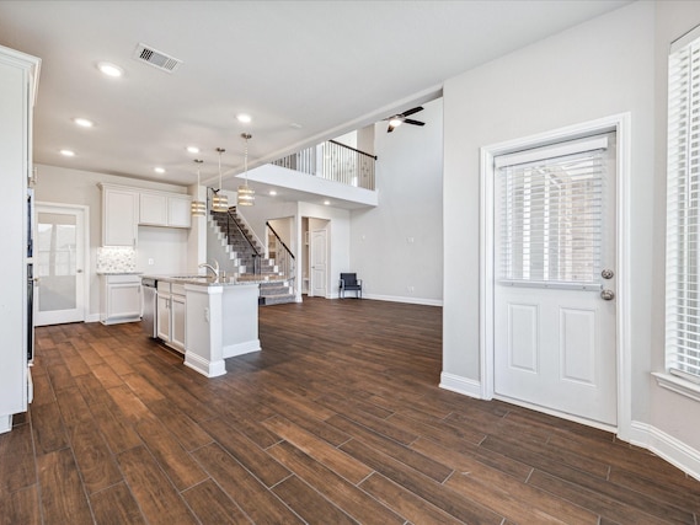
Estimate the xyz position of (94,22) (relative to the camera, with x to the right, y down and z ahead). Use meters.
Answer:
(-1.79, -1.67, 2.25)

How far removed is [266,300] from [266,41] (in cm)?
675

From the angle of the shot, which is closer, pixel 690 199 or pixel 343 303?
pixel 690 199

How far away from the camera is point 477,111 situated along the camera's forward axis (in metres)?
2.85

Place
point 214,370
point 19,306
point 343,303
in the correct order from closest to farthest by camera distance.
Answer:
point 19,306, point 214,370, point 343,303

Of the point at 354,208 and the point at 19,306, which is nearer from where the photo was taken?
the point at 19,306

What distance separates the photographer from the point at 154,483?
1724mm

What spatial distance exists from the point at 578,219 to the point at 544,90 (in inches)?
40.2

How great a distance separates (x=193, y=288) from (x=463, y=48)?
3443mm

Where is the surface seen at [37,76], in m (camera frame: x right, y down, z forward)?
(-2.57, -1.53, 2.64)

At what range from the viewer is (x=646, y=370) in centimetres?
212

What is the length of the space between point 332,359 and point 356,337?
110 centimetres

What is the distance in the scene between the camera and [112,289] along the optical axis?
5.91 meters

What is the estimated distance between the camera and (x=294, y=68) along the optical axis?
9.35 feet

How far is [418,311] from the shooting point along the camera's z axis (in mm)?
7366

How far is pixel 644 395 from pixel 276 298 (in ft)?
24.8

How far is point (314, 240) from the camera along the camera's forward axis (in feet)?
34.1

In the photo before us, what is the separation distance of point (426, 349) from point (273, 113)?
3480mm

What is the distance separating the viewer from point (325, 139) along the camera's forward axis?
4.55 meters

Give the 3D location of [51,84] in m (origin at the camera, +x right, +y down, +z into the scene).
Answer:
(-2.82, -1.68, 3.03)

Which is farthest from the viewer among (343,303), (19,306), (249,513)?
(343,303)

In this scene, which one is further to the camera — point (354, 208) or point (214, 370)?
point (354, 208)

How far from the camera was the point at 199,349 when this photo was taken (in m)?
3.51
